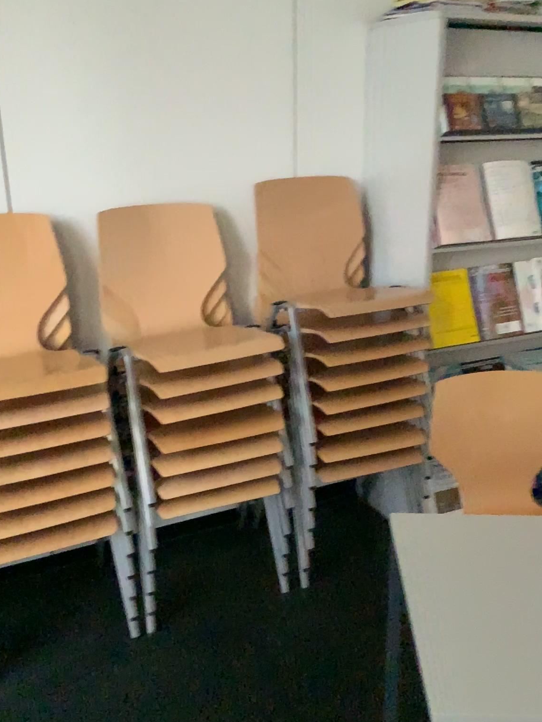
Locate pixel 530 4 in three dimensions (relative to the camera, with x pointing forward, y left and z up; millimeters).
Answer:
(2689, -930, 1282)

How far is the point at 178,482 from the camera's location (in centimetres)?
231

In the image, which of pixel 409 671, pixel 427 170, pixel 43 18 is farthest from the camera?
pixel 427 170

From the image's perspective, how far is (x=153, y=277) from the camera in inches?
98.4

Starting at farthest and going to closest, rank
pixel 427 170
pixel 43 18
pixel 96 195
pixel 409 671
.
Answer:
pixel 427 170
pixel 96 195
pixel 43 18
pixel 409 671

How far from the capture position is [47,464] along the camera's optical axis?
211cm

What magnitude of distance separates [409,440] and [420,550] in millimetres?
1051

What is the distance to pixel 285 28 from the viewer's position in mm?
2579

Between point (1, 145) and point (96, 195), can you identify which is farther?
point (96, 195)

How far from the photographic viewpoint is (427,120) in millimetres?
2583

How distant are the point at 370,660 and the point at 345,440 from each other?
689 millimetres

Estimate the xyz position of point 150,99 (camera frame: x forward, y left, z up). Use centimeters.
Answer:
(245, 39, 85)

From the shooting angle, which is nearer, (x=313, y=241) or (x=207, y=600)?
(x=207, y=600)

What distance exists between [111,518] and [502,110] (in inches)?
72.8

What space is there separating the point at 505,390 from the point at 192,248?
1121 mm

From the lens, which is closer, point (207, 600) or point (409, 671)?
point (409, 671)

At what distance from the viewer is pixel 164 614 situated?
250 cm

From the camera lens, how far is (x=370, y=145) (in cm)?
274

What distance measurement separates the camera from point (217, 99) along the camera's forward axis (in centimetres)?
255

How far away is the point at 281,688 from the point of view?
2.17m

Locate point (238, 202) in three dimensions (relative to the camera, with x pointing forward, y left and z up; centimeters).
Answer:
(269, 11, 57)

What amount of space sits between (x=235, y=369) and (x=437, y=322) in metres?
0.86

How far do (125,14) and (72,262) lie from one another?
79 cm
